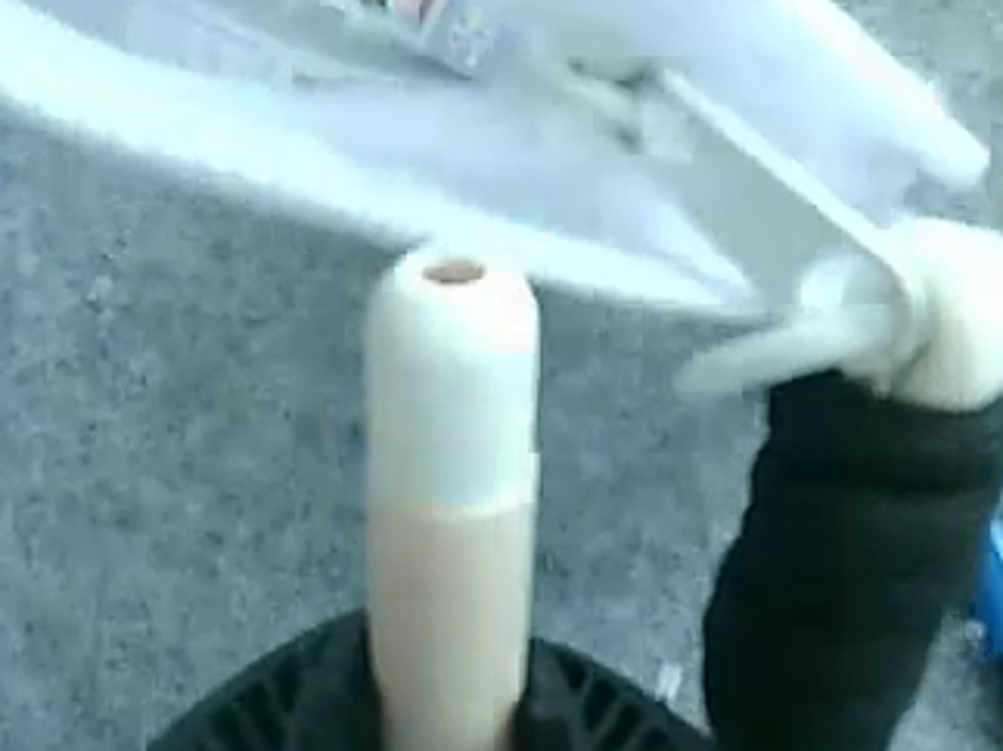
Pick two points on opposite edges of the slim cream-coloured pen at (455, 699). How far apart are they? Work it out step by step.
True size ≈ 1.2 cm
Endpoints: (383, 699), (517, 699)
Size in pixels = 517 - 383 = 134 px
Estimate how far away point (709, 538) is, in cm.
24.6
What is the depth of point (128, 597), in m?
0.243
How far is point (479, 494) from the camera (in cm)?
11.3
